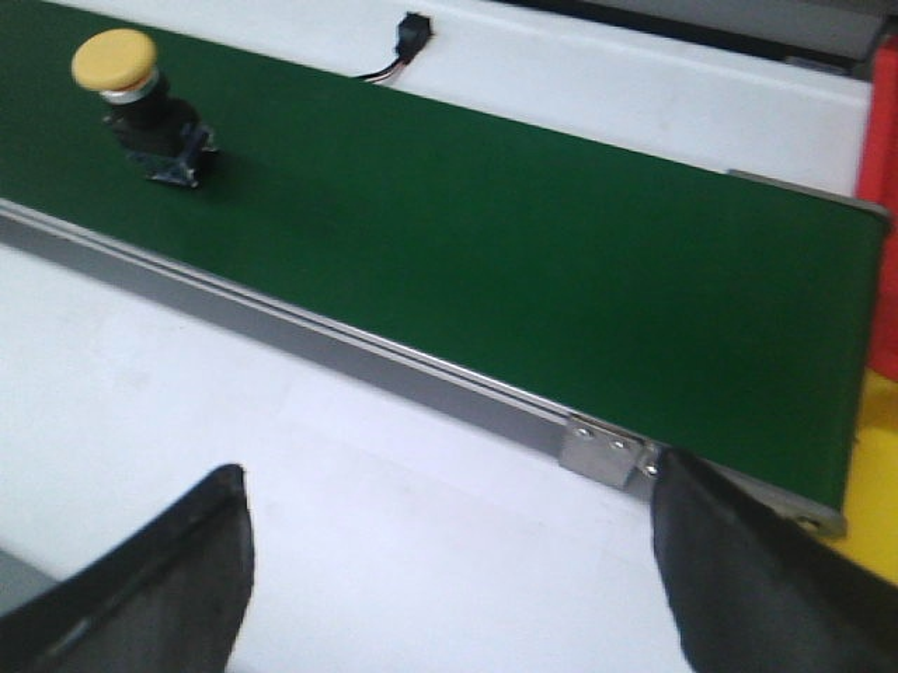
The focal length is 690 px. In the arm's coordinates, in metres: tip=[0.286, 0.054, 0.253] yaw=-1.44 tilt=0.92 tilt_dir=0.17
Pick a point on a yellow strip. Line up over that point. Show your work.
Yellow strip: pixel (879, 490)
Where the gripper would land: (491, 646)
Gap right in the picture: about 0.189 m
Gap up in the picture: about 0.073 m
Picture right, in the arm's axes = (cos(yaw), sin(yaw)) = (cos(-1.44), sin(-1.44)) = (0.130, -0.991)
Picture up, in the arm's axes = (-sin(yaw), cos(yaw)) = (0.991, 0.130)
Move = gap right * picture right + gap up * picture up = 0.189 * (0.130, -0.991) + 0.073 * (0.991, 0.130) = (0.097, -0.178) m
New position = tip + move = (0.286, 0.054) + (0.097, -0.178) = (0.383, -0.124) m
Length of the move = sqrt(0.097^2 + (-0.178)^2) = 0.203 m
Lined up to begin with (within 0.02 m)? 0.203 >= 0.02, so no
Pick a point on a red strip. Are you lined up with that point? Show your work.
Red strip: pixel (884, 126)
Where the gripper would land: (491, 646)
Gap right in the picture: about 0.242 m
Gap up in the picture: about 0.273 m
Picture right, in the arm's axes = (cos(yaw), sin(yaw)) = (cos(-1.44), sin(-1.44)) = (0.130, -0.991)
Picture up, in the arm's axes = (-sin(yaw), cos(yaw)) = (0.991, 0.130)
Move = gap right * picture right + gap up * picture up = 0.242 * (0.130, -0.991) + 0.273 * (0.991, 0.130) = (0.302, -0.204) m
New position = tip + move = (0.286, 0.054) + (0.302, -0.204) = (0.588, -0.150) m
Length of the move = sqrt(0.302^2 + (-0.204)^2) = 0.364 m
Lined up (within 0.02 m)? 0.364 >= 0.02, so no
